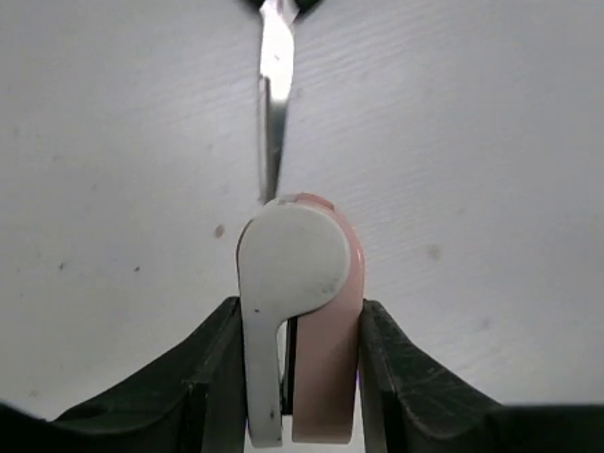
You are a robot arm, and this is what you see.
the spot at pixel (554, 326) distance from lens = 279 mm
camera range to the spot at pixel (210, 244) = 252 mm
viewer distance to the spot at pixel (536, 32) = 294 mm
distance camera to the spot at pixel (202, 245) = 252 mm
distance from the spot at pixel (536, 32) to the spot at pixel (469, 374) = 191 mm
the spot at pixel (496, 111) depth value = 285 mm
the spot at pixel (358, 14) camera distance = 277 mm
